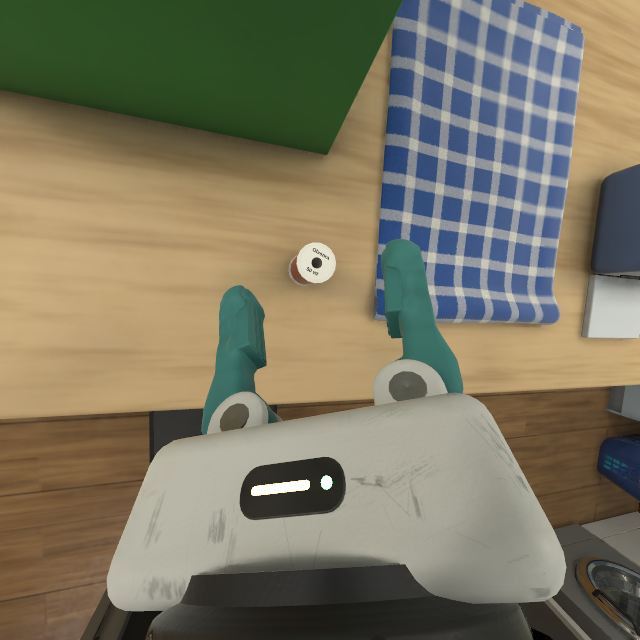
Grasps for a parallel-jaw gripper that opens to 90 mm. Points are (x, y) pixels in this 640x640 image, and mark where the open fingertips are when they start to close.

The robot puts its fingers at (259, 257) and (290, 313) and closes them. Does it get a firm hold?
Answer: No

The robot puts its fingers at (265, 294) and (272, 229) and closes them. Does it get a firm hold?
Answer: No

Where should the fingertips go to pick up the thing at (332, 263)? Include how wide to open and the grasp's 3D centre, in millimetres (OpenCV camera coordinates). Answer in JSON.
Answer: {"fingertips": [[293, 239], [322, 293]], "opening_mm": 51, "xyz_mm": [-10, -44, 207]}

